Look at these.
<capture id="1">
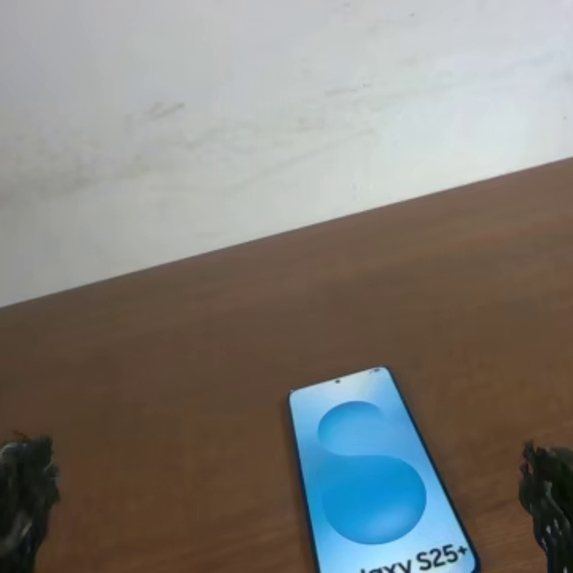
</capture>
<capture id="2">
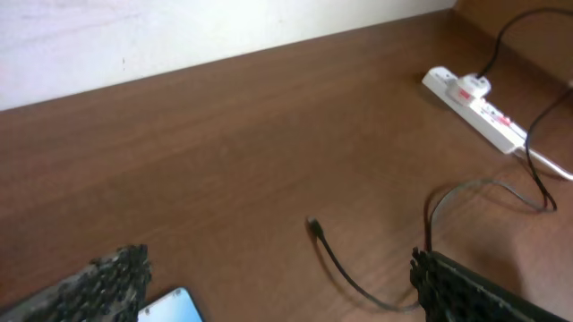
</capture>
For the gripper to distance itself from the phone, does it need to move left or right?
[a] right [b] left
[a] right
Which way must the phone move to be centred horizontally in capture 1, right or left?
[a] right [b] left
[b] left
